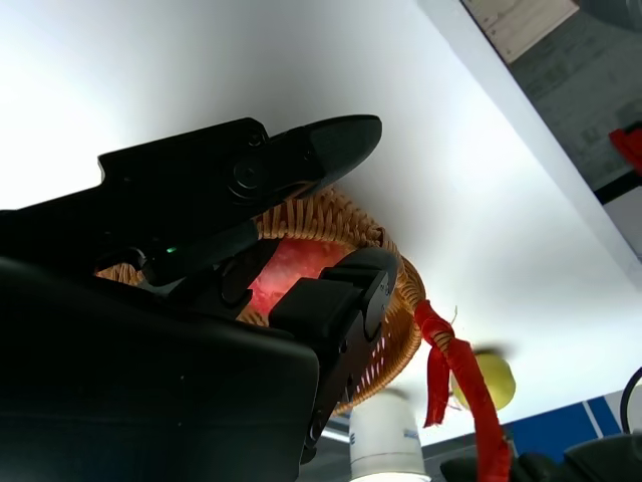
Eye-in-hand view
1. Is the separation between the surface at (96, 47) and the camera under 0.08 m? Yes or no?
no
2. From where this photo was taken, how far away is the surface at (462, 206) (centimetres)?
29
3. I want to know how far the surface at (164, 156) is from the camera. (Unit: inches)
3
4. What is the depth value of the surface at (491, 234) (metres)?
0.32
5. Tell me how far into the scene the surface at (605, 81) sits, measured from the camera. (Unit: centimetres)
107
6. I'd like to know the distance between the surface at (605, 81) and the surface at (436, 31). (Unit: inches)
46
